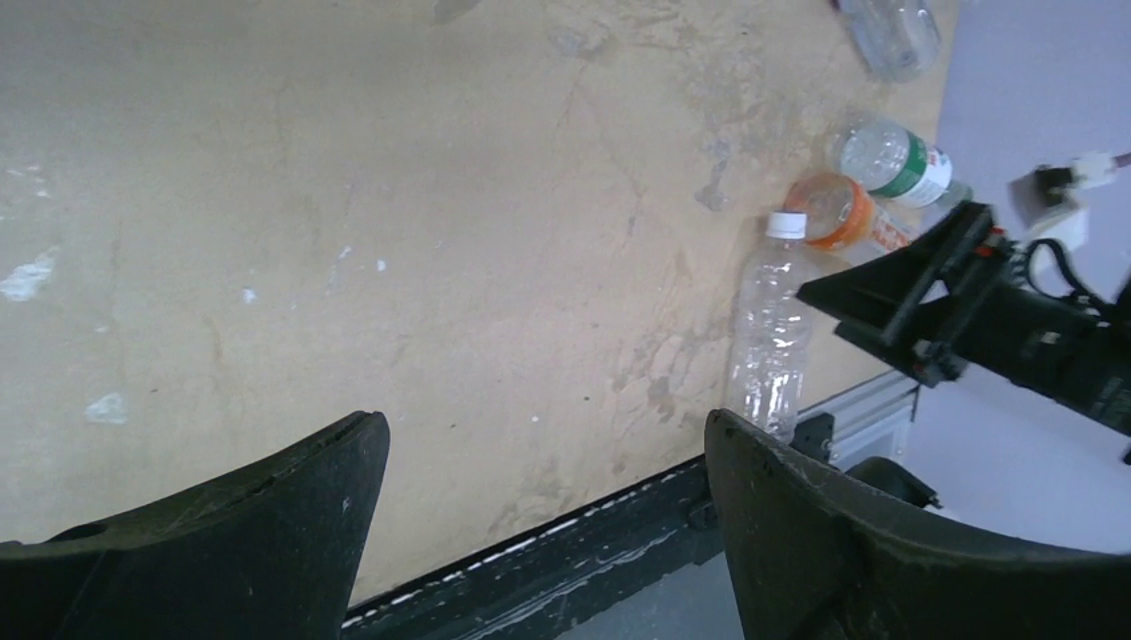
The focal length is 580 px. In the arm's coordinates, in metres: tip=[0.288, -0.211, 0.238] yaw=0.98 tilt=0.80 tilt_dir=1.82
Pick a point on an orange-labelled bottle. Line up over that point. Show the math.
Orange-labelled bottle: at (840, 214)
Where the gripper would land: (337, 276)
Offset right in the picture ≈ 0.392 m
Offset up in the picture ≈ 0.023 m
Picture right, in the arm's axes = (cos(yaw), sin(yaw)) = (cos(0.98), sin(0.98)) = (0.557, 0.830)
Picture up, in the arm's axes = (-sin(yaw), cos(yaw)) = (-0.830, 0.557)
Move = offset right × picture right + offset up × picture up = 0.392 × (0.557, 0.830) + 0.023 × (-0.830, 0.557) = (0.199, 0.338) m
New position = tip + move = (0.288, -0.211) + (0.199, 0.338) = (0.487, 0.127) m
Length of the move = √(0.199² + 0.338²) = 0.392 m
Lined up to begin with (within 0.02 m)? 0.392 ≥ 0.02, so no
